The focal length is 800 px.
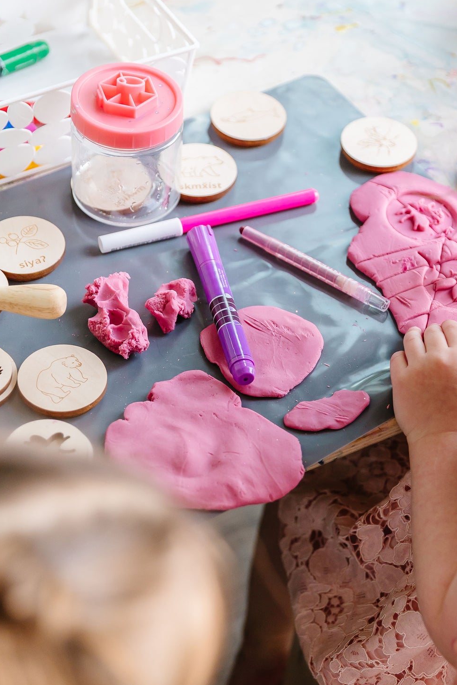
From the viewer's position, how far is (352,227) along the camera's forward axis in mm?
777

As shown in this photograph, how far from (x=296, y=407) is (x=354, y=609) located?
0.21m

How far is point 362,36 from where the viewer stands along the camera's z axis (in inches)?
40.1

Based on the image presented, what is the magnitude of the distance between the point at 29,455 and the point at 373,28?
82 centimetres

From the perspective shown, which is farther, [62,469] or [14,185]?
[14,185]

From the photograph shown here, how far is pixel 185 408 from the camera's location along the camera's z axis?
2.05 ft

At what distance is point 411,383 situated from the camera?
25.1 inches

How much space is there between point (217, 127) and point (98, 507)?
1.77ft

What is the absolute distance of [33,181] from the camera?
771 millimetres

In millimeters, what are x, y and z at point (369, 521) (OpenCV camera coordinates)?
(128, 163, 714)

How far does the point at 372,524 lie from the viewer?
0.71 m

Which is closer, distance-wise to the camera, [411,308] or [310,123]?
[411,308]

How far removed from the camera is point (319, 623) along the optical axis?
707 millimetres

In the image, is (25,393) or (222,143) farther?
(222,143)

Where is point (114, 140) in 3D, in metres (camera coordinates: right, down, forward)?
(-0.09, -0.17, 0.68)

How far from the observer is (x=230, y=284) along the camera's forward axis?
2.35 feet

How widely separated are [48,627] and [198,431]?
29 cm

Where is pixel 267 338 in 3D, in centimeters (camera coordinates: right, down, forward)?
(3, 0, 68)

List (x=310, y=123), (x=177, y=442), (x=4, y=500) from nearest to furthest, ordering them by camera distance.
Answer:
(x=4, y=500) < (x=177, y=442) < (x=310, y=123)

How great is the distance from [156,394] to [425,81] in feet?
1.88

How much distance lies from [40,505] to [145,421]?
0.24 metres

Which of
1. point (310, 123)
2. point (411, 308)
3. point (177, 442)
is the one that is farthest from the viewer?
point (310, 123)

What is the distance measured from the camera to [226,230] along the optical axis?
757 millimetres
